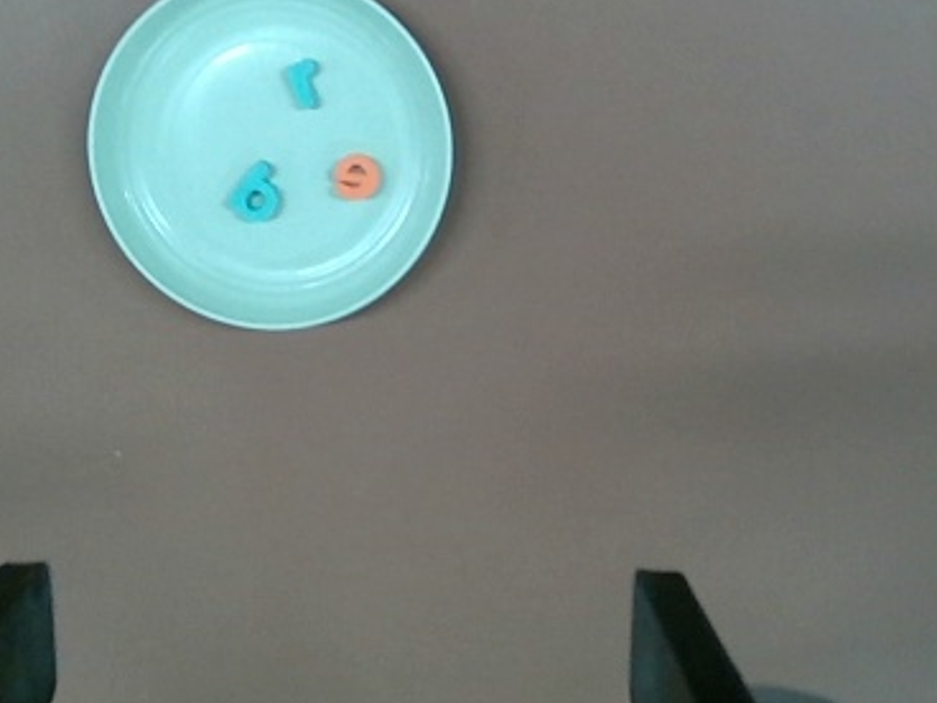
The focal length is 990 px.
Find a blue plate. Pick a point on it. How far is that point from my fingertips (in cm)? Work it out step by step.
Where the fingertips would meet: pixel (351, 592), depth ≈ 16.4 cm
Blue plate: pixel (266, 75), depth ≈ 54.8 cm
Forward = object depth − fingertip depth = 54.8 − 16.4 = 38.4 cm
Right of the fingertips ≈ -7.3 cm
Down from the fingertips ≈ -14.8 cm
Total distance = √(forward² + right² + down²) = √(38.4² + (-7.3)² + (-14.8)²) = 41.8 cm
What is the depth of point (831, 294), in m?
0.570
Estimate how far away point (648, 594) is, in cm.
13.9
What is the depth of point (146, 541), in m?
0.609
